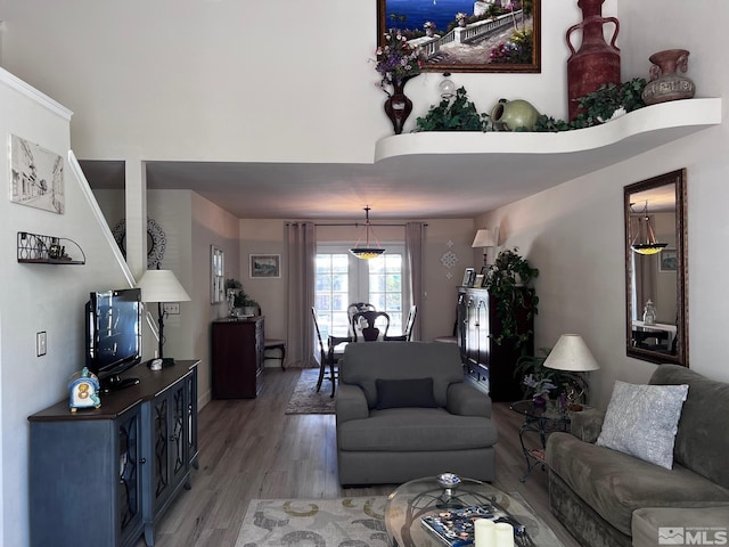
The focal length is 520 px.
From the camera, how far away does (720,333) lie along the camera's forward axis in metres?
3.11

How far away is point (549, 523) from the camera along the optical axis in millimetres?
3133

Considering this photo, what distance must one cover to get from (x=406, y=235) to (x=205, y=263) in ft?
12.1

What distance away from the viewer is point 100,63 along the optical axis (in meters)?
4.09

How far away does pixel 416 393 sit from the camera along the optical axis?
4180 millimetres

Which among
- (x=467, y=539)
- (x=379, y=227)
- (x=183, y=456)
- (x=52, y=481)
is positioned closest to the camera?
(x=467, y=539)

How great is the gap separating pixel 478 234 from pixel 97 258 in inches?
207

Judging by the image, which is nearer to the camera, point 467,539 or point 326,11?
point 467,539

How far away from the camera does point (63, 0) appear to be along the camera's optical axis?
4055 mm

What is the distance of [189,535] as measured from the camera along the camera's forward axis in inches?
120

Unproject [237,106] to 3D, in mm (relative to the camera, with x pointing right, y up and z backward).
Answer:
(-1007, 1323, -4156)

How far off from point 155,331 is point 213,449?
1178mm

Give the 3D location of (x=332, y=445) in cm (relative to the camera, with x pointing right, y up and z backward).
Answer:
(-29, -152, -464)

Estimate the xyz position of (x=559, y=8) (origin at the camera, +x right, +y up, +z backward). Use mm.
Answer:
(1595, 2163, -4281)

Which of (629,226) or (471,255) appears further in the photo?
(471,255)

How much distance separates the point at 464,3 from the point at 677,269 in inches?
107

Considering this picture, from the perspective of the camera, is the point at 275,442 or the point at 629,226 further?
the point at 275,442

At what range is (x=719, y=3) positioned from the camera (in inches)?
121

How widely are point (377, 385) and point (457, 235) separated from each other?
200 inches

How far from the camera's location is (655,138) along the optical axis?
342 cm

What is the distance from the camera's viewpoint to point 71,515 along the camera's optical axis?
2.48 metres

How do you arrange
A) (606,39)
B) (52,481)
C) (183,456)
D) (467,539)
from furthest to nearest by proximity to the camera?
(606,39)
(183,456)
(52,481)
(467,539)

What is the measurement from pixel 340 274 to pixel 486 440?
551 cm
